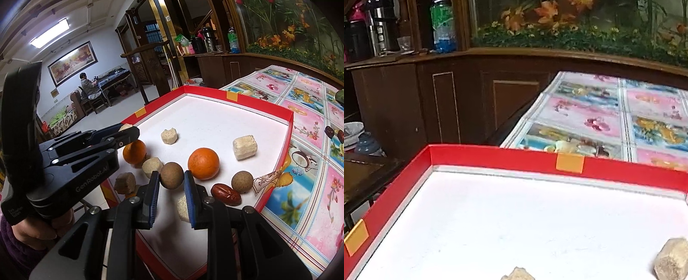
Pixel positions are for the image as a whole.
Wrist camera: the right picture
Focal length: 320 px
> What depth does the camera see pixel (346, 40) at in centimetres? Digits only.
145.8
> Which object, pixel (545, 174) or pixel (464, 226), has more distance to the camera?
pixel (545, 174)
> Which is farther out, pixel (430, 93) or the red tray at (560, 163)?
pixel (430, 93)
